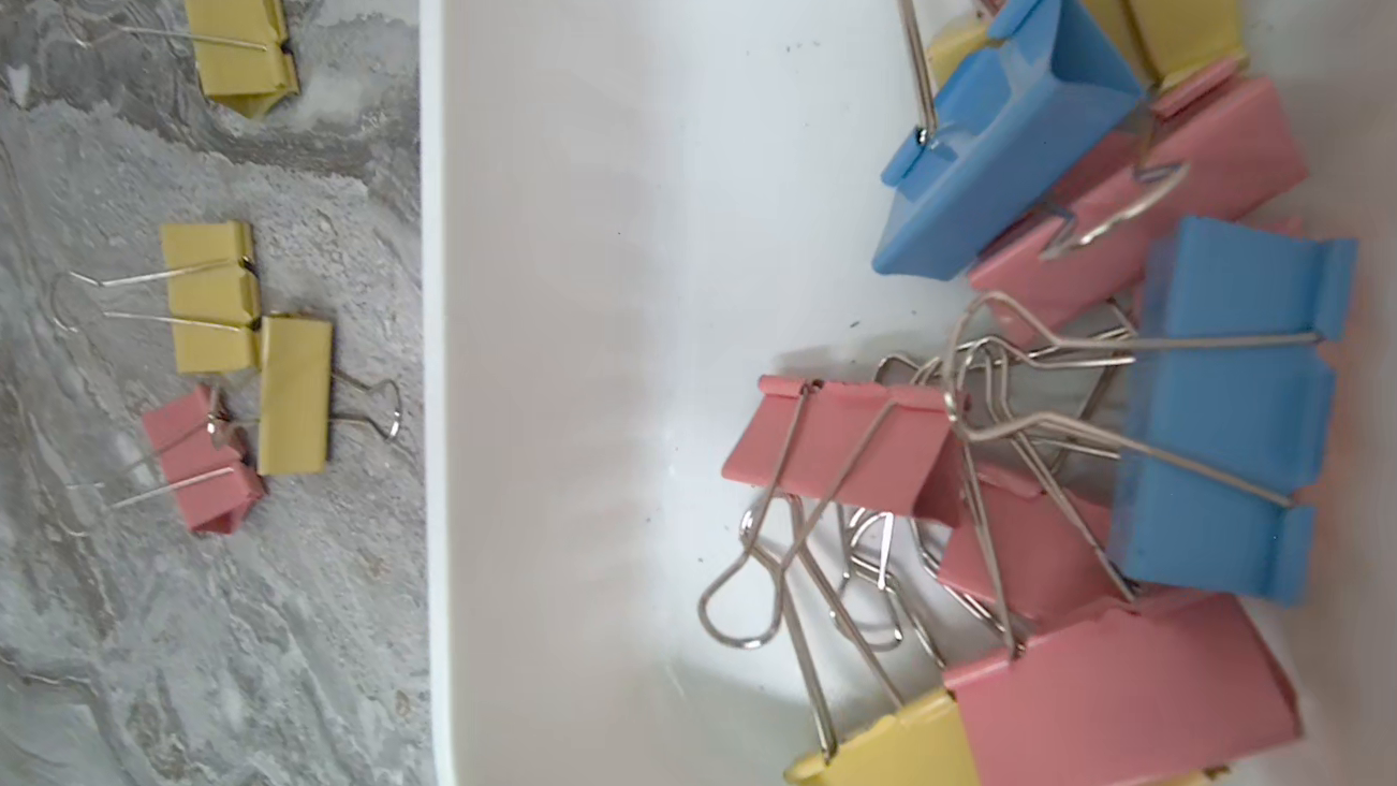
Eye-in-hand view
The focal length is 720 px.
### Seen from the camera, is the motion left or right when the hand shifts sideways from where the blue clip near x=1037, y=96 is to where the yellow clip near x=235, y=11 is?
left

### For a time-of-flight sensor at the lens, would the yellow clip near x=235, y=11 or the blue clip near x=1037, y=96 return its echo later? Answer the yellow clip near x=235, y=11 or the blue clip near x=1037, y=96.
the yellow clip

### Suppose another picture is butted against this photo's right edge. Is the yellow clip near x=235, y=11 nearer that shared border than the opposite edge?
no

